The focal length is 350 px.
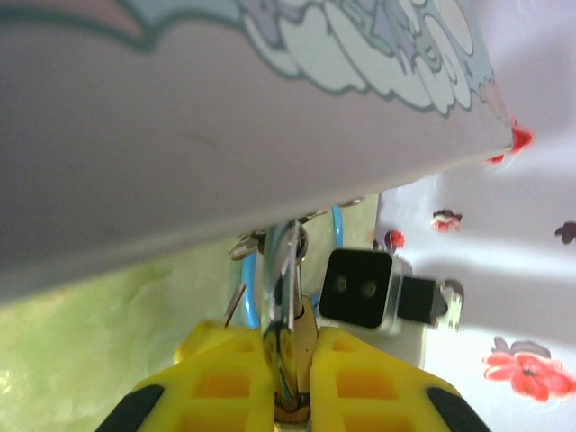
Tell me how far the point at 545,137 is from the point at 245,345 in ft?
1.892

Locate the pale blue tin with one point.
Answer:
[225,126]

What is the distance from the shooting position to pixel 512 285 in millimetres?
531

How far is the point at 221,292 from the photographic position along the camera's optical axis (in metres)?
0.223

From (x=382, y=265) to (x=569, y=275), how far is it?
0.475 m

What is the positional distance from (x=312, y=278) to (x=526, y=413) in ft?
1.507

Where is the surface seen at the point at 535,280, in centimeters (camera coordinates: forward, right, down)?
(51.7, 36.5, 9.5)

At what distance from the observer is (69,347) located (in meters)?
0.139

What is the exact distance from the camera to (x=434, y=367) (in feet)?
1.948

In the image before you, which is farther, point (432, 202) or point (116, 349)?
point (432, 202)

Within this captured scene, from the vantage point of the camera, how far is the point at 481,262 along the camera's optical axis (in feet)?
1.797

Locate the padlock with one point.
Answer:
(302,322)

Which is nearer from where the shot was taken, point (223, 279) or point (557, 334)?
point (223, 279)

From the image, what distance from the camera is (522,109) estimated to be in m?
0.506

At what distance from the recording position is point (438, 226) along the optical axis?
572 mm

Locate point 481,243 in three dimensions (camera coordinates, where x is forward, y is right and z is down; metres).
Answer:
(0.545, 0.300, 0.043)

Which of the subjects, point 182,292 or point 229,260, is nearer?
point 182,292

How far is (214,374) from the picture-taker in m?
0.071

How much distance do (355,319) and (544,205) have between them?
469mm
